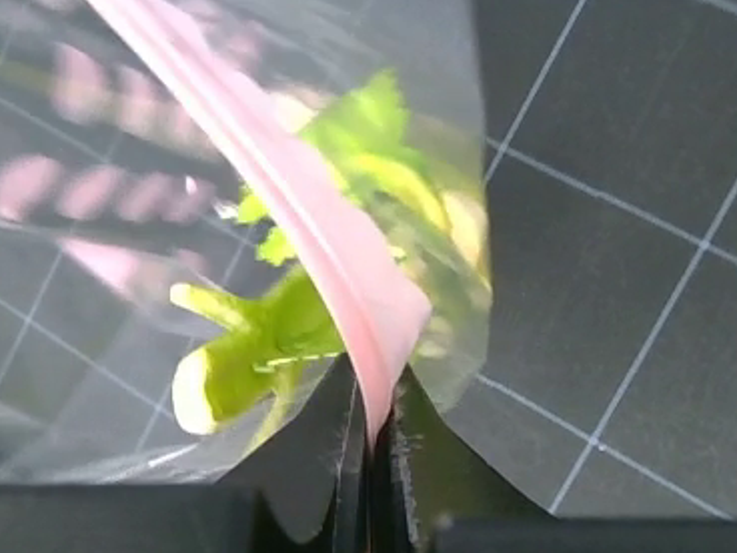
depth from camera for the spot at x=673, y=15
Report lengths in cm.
~37.7 centimetres
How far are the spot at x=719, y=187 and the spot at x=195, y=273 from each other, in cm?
~27.9 centimetres
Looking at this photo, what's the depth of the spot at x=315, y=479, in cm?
~8.4 centimetres
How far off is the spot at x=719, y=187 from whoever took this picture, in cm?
~36.7 centimetres
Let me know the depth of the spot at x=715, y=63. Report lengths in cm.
~37.0 centimetres
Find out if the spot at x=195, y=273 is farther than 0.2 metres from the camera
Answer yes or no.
Yes
